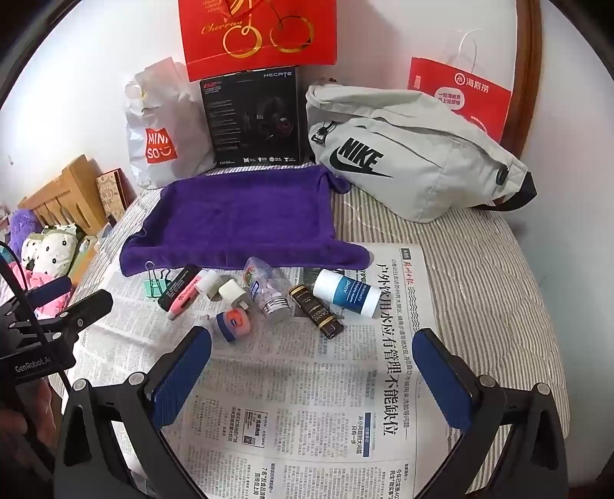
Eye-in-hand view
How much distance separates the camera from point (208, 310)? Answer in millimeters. 284
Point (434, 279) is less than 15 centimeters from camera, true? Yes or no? no
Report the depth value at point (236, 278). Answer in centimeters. 31.7
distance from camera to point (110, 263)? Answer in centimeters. 34.6
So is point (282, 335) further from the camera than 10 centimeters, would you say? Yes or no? yes
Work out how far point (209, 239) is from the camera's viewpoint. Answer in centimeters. 36.2
